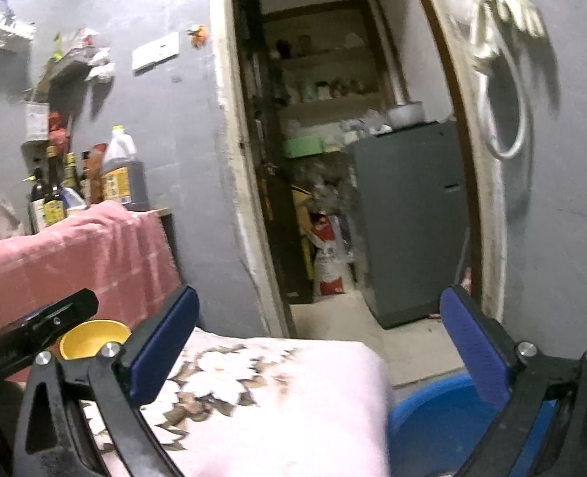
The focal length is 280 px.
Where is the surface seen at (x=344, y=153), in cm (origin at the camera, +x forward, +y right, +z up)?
(123.0, 23.2, 38.6)

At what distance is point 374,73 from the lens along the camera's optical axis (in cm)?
174.1

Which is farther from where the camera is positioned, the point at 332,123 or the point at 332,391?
the point at 332,123

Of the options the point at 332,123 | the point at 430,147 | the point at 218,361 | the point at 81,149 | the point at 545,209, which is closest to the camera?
the point at 218,361

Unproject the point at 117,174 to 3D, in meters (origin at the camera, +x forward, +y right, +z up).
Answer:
(0.608, -0.457, 0.150)

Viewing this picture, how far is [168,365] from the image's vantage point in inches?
3.49

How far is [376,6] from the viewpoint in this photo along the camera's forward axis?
58.27 inches

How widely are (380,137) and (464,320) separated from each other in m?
1.051

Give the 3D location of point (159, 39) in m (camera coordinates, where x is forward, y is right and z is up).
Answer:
(0.658, -0.450, 0.617)

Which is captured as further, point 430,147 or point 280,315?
point 430,147

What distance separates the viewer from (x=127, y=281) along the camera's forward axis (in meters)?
0.534

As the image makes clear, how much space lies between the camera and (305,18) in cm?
170.0

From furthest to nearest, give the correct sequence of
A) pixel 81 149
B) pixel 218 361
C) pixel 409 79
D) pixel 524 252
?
pixel 409 79 → pixel 81 149 → pixel 524 252 → pixel 218 361

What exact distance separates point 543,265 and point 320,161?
59.21 inches

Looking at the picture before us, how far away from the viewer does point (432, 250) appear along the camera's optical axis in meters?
1.089

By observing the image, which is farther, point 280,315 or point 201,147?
point 280,315

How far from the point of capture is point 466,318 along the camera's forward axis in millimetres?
87

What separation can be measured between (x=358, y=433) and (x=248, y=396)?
140 mm

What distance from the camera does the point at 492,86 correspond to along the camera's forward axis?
1.879 ft

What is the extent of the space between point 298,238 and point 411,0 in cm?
150.6

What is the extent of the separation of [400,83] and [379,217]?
1151mm

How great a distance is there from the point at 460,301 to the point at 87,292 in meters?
0.214

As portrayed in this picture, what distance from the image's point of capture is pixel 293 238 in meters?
1.618
